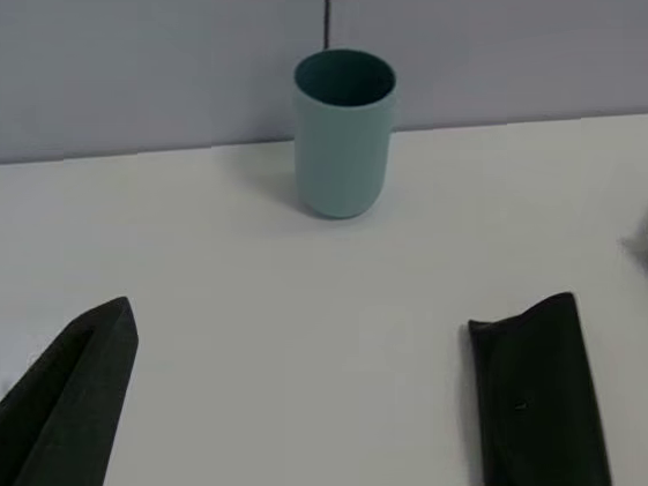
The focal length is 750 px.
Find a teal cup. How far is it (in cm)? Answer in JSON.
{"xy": [341, 76], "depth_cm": 53.8}
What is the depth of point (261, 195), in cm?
58.2
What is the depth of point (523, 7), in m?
0.58
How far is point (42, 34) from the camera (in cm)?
51.7
